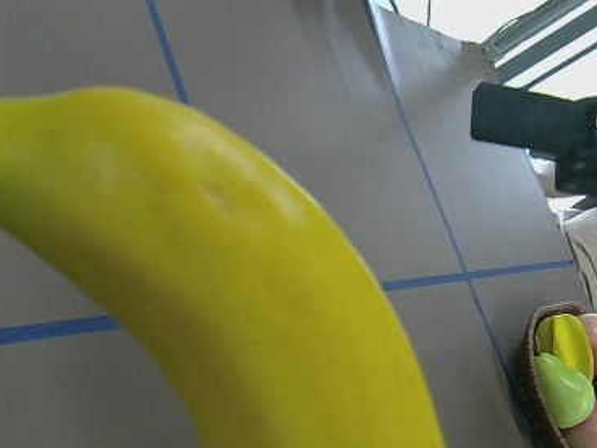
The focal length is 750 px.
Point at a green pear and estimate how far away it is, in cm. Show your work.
Location: (567, 388)
Edge pixels: (555, 356), (579, 423)
Size in pixels = sqrt((579 - 555)**2 + (423 - 356)**2) = 71 px
Actual size ~ 8.3 cm
Distance from the camera = focal length * actual size / size in pixels = 750 * 8.3 / 71 = 87.7 cm
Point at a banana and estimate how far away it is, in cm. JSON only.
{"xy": [193, 238], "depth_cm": 11.7}
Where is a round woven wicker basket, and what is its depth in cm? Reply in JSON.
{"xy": [531, 397], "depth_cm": 89.5}
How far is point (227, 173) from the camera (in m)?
0.122
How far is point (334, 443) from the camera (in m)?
0.118
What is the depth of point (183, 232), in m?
0.117
